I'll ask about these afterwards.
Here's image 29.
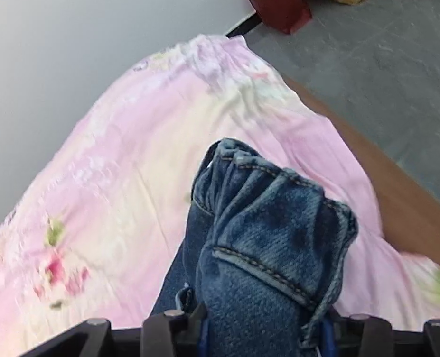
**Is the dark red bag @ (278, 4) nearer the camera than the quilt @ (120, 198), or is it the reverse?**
the quilt

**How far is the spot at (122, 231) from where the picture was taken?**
508 mm

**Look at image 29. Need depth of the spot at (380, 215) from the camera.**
317 mm

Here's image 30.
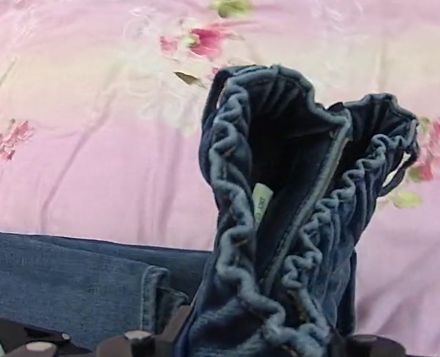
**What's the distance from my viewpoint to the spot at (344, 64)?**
545 mm

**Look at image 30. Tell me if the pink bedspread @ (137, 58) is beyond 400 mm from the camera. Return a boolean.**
true

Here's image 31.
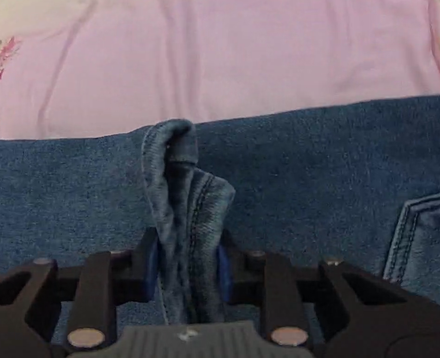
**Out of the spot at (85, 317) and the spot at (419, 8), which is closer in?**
the spot at (85, 317)

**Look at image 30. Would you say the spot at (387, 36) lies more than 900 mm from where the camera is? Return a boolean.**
false

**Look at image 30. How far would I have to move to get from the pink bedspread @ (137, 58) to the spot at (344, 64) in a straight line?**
310 mm

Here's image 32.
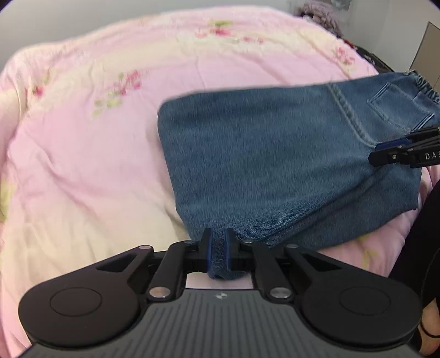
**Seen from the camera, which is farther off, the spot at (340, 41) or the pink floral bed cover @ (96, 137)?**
the spot at (340, 41)

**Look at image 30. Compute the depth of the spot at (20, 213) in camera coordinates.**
550 mm

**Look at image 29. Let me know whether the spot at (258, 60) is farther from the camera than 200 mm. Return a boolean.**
true

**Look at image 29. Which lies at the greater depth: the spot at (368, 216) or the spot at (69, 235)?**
the spot at (69, 235)

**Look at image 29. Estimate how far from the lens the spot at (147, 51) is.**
1799 mm

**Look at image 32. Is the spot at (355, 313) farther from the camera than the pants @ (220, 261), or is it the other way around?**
the pants @ (220, 261)

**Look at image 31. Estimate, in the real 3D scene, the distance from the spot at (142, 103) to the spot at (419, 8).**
248 mm

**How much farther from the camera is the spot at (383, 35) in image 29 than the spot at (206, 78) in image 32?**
1003 mm

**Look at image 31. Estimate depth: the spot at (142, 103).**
283 mm

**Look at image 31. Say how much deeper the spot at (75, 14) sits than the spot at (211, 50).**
81 mm

